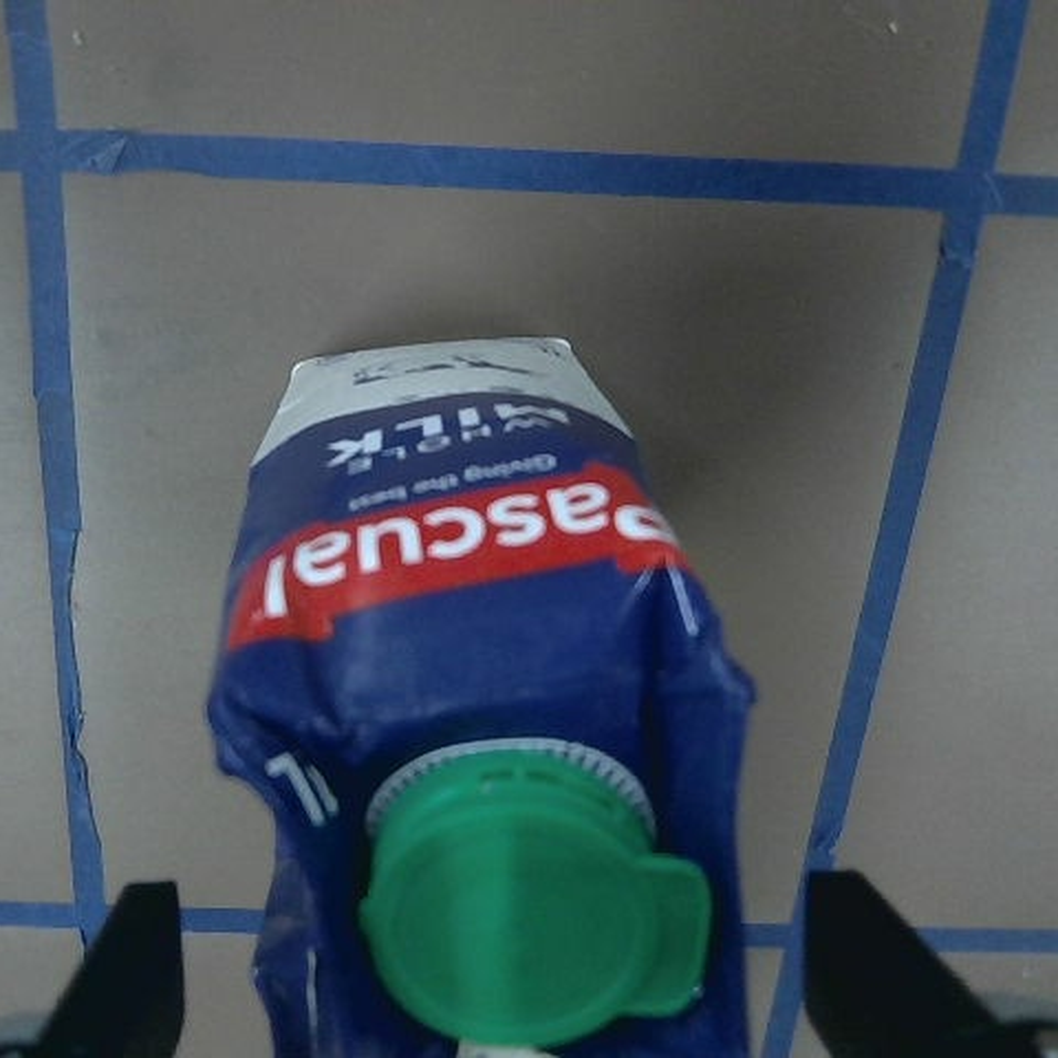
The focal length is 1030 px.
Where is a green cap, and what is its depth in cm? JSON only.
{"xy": [525, 920], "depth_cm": 10.4}
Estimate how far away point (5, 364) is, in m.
0.277
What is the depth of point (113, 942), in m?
0.127
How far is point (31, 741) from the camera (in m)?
0.318
